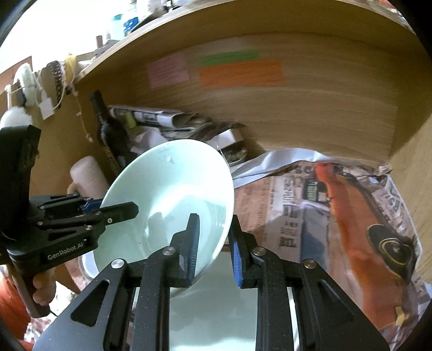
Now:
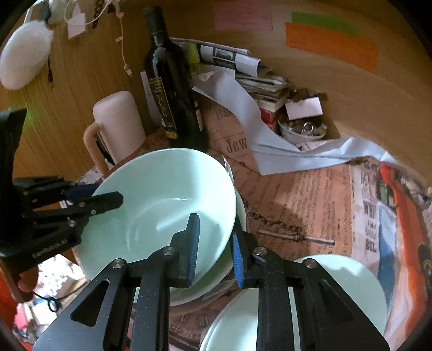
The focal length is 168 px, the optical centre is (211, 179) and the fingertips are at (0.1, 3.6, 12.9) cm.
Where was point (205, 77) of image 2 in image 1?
[139, 138]
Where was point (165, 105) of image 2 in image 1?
[116, 165]
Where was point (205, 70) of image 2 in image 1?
[139, 132]
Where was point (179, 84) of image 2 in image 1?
[123, 148]
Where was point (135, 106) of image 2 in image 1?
[99, 167]
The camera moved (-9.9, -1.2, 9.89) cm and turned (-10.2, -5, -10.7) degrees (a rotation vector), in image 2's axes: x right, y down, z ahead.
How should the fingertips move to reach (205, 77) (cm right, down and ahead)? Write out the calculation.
Match in image 1: (139, 138)
Lens distortion: too large to triangulate
Depth ≈ 23.9 cm
Right of the camera ≈ -1.1 cm
Down from the camera ≈ -16.8 cm
Offset = (right, down, depth) − fingertips = (-1.1, -16.8, 23.9) − (0.1, 3.6, 12.9) = (-1.2, -20.4, 11.0) cm
Between the fingers? no
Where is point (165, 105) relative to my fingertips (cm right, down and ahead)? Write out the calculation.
Match in image 1: (116, 165)
Lens distortion: too large to triangulate
Depth ≈ 23.9 cm
Right of the camera ≈ -7.2 cm
Down from the camera ≈ -11.5 cm
Offset = (right, down, depth) − fingertips = (-7.2, -11.5, 23.9) − (0.1, 3.6, 12.9) = (-7.3, -15.1, 11.0) cm
Between the fingers? no
